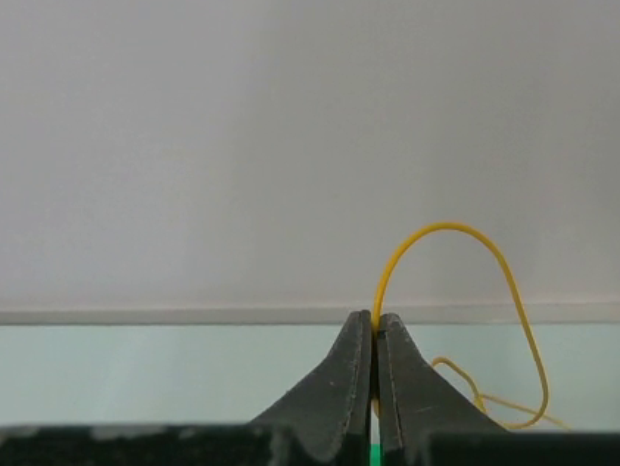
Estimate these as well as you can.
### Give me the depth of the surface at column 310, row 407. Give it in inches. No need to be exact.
3

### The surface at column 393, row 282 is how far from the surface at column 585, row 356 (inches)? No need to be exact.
8

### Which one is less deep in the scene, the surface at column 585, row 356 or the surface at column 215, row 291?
surface at column 585, row 356

